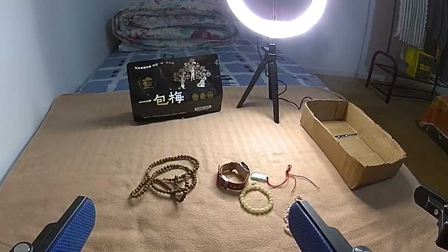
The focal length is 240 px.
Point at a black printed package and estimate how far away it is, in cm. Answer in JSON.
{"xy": [175, 89], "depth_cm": 57.6}
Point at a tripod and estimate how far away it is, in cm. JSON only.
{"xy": [274, 76], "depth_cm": 57.5}
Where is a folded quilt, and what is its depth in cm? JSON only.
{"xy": [173, 21], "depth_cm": 118.5}
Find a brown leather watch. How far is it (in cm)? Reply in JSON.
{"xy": [232, 175], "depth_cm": 43.2}
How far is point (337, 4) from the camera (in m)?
1.535
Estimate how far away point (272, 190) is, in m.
0.396
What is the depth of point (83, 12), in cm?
84.6
